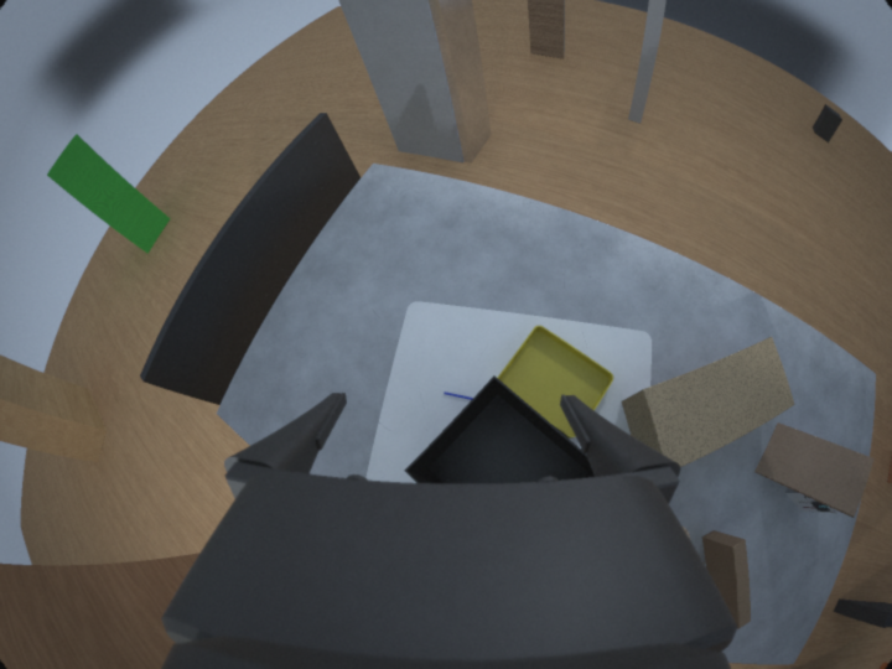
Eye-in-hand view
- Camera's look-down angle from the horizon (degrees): 67
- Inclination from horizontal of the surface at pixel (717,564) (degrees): 90
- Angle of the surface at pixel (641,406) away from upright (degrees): 0
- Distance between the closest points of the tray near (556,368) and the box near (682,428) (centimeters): 2.4
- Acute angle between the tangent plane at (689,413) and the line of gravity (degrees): 90
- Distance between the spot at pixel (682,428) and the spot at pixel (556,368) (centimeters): 16.7
